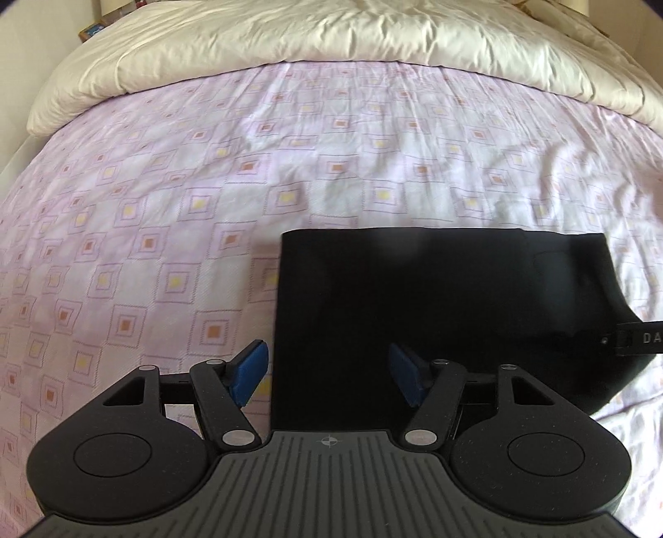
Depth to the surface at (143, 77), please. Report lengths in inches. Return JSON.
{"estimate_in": 16.2}
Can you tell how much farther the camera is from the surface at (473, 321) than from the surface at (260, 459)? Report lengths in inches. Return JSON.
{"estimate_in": 5.7}
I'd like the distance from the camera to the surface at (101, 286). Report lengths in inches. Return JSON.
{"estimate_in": 9.4}
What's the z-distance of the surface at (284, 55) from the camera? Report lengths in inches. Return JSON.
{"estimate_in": 16.2}
